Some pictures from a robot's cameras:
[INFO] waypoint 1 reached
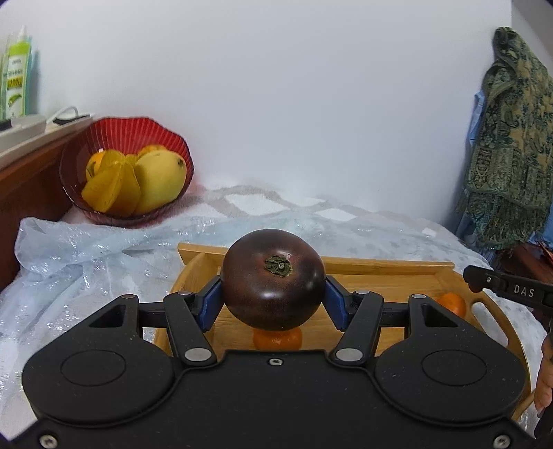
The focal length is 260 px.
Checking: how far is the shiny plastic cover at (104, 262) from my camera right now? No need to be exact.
From the viewpoint of this photo, the shiny plastic cover at (104, 262) is 22 cm away.
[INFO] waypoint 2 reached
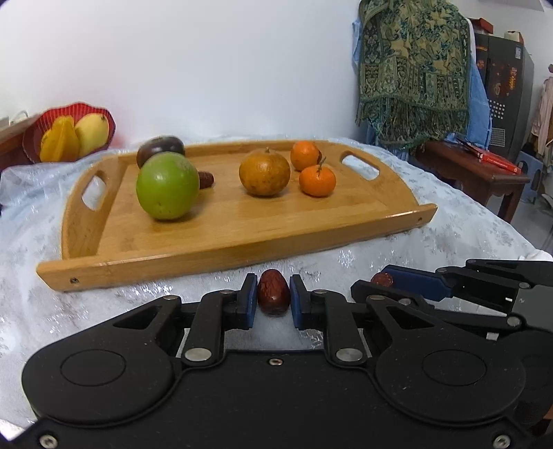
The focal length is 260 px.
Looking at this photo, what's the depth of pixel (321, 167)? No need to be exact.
Pixel (321, 167) sits 28 cm from the camera.
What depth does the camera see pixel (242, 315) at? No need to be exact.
The distance from the camera to pixel (242, 315) comes out to 9 cm.
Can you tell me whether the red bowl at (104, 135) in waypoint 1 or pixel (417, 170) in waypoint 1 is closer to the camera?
Of the red bowl at (104, 135) in waypoint 1 and pixel (417, 170) in waypoint 1, the lower depth value goes to the red bowl at (104, 135) in waypoint 1.
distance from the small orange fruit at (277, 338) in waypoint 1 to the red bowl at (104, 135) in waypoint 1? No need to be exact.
Going straight from the small orange fruit at (277, 338) in waypoint 1 to the red bowl at (104, 135) in waypoint 1 covers 42 cm.
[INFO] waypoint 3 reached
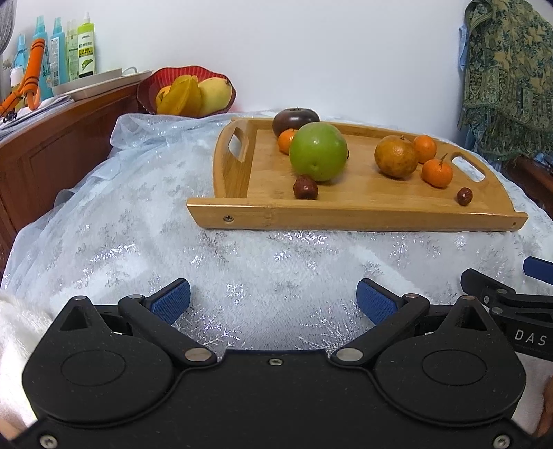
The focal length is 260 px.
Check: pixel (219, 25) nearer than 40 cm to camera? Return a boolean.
False
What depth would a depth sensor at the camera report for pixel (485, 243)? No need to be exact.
The distance from the camera to pixel (485, 243) comes out to 20 cm.
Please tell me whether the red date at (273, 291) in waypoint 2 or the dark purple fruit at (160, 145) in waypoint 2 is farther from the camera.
In terms of distance to the camera, between the red date at (273, 291) in waypoint 2 and the dark purple fruit at (160, 145) in waypoint 2 the larger belongs to the dark purple fruit.
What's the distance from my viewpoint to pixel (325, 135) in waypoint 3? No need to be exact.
The distance from the camera to pixel (325, 135) in waypoint 3 is 23 cm.
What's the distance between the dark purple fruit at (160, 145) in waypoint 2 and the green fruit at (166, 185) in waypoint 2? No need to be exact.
The distance from the dark purple fruit at (160, 145) in waypoint 2 to the green fruit at (166, 185) in waypoint 2 is 12 cm.
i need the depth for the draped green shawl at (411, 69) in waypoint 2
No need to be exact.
The distance from the camera to the draped green shawl at (411, 69) in waypoint 2 is 64 cm.
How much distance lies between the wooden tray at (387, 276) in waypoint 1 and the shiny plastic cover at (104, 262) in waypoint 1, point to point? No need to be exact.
The distance from the wooden tray at (387, 276) in waypoint 1 to the shiny plastic cover at (104, 262) in waypoint 1 is 33 cm.
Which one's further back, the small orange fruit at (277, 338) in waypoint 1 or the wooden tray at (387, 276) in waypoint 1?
Between the small orange fruit at (277, 338) in waypoint 1 and the wooden tray at (387, 276) in waypoint 1, the more distant from the lens is the wooden tray.
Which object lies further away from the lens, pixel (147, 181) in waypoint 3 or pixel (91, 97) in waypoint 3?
Of the pair pixel (147, 181) in waypoint 3 and pixel (91, 97) in waypoint 3, the one farther out is pixel (91, 97) in waypoint 3.
